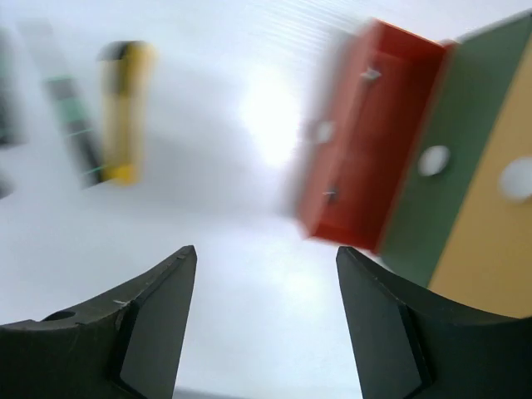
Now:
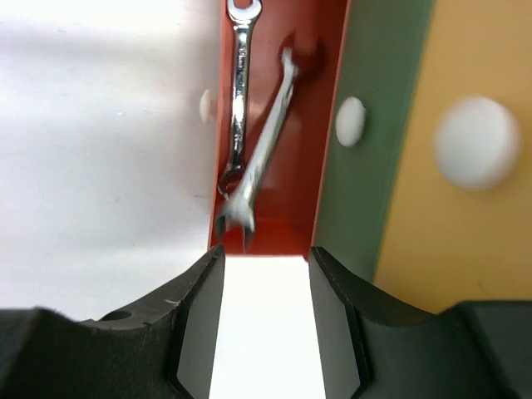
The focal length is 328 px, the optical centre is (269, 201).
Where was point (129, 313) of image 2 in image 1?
on the gripper
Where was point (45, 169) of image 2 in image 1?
[189, 136]
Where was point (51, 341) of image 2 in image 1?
on the gripper
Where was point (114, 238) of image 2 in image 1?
[221, 201]
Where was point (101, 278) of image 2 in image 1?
[200, 231]
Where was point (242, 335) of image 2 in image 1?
[292, 308]
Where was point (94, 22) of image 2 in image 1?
[259, 40]
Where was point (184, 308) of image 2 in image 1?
on the gripper
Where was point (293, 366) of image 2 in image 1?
[325, 347]
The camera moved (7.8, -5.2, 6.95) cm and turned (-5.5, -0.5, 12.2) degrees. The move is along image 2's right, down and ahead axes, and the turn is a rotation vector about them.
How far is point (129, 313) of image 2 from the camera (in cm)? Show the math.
Match in image 1: it moves with the camera, so can't triangulate
Depth ≈ 7.5 cm
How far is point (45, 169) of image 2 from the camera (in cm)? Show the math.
Match in image 1: (189, 136)
Lens distortion: small
Without the rotation = (189, 136) rotated by (5.5, 0.5, -12.2) degrees = (175, 122)
Disparity in x = 175 - 45 = 130 px
Pixels from centre = 175 - 269 = -94 px
Depth = (focal length · move right - pixels from centre · move ahead) / disparity = (328 · 7.8 - (-94) · 6.95) / 130 = (2558.4 - (-653.3)) / 130 = 3211.7 / 130 = 24.7 cm
